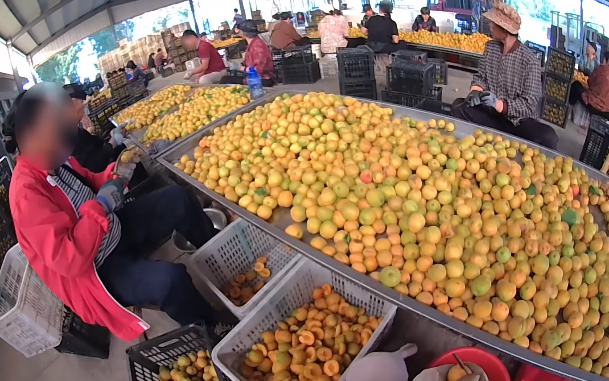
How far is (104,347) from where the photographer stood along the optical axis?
0.87 m

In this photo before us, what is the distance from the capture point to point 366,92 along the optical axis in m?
2.52

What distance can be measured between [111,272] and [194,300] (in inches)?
11.13

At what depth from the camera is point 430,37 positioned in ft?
10.57

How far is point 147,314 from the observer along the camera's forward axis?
100.6 cm

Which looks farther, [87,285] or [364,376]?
[87,285]

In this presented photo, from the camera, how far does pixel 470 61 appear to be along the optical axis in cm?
325.5

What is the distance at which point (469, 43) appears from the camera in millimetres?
2815

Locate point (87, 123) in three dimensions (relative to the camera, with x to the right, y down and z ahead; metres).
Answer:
(-2.331, -0.743, 2.184)

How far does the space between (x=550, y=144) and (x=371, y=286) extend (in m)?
1.27

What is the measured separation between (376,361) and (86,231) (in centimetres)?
80.1

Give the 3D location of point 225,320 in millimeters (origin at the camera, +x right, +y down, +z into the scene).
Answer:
(-311, 510, 960)

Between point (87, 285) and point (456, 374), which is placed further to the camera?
point (87, 285)

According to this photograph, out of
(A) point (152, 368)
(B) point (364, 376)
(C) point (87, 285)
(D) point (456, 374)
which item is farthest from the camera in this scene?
(A) point (152, 368)

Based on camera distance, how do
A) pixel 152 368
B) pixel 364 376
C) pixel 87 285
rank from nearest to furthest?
pixel 364 376, pixel 87 285, pixel 152 368

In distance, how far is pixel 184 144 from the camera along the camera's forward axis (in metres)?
1.44

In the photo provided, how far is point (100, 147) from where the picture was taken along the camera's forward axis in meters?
1.36

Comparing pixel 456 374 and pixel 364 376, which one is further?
pixel 364 376

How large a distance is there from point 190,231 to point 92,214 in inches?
20.37

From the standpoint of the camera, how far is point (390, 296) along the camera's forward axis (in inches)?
22.05

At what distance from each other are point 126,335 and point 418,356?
1.07m

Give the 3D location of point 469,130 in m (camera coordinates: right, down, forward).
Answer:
(0.834, -0.310, 1.186)

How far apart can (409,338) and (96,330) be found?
1.34 m
